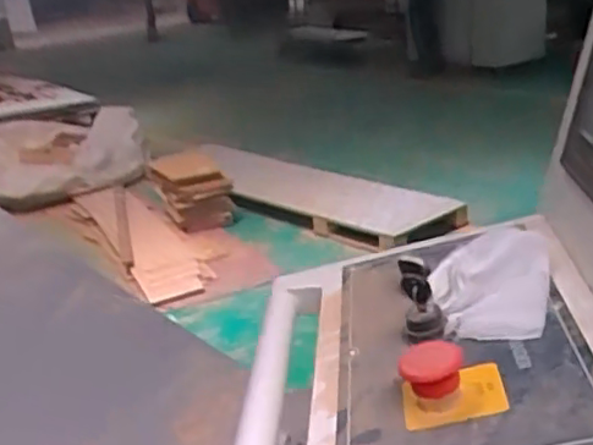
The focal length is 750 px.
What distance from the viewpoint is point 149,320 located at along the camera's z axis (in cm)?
136.4

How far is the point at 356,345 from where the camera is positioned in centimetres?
54.7

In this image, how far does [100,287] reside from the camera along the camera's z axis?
141.3cm

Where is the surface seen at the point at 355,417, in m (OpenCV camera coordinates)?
(0.037, 0.122, 0.466)

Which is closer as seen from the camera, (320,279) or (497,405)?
(497,405)

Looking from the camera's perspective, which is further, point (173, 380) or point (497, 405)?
point (173, 380)

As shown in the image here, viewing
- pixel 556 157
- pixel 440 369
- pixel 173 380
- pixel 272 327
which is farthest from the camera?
pixel 173 380

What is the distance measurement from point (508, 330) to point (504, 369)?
1.50 inches

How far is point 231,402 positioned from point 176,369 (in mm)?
191

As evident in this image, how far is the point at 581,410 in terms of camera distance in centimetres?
40.1

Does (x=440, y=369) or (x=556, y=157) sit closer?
(x=440, y=369)

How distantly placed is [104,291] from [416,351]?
105.4 cm

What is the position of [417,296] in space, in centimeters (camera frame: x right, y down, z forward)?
(8.2, 5.0, 50.2)

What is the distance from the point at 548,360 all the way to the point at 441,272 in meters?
0.106

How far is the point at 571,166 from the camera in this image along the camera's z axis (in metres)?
0.576

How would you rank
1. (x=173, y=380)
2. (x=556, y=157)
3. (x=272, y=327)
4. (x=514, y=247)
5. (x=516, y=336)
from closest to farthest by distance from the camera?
(x=516, y=336)
(x=514, y=247)
(x=556, y=157)
(x=272, y=327)
(x=173, y=380)

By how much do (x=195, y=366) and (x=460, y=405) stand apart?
85.8 centimetres

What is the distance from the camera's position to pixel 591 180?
20.60 inches

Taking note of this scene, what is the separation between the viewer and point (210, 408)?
1078mm

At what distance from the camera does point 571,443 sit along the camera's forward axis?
38.1 centimetres

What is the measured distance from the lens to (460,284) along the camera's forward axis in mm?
522

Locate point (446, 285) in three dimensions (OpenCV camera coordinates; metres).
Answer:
(0.107, 0.045, 0.527)

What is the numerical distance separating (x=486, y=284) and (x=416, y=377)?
11.5 cm
